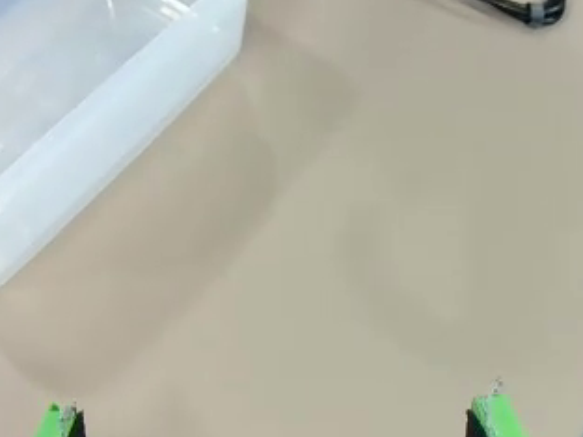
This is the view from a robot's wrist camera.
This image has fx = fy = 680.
camera distance pixel (377, 30) minus pixel (460, 421): 14.7 centimeters
pixel (451, 276) camera distance: 47.2 centimeters
depth to pixel (136, 428): 41.8 centimeters
viewer distance to pixel (73, 88): 52.4 centimeters
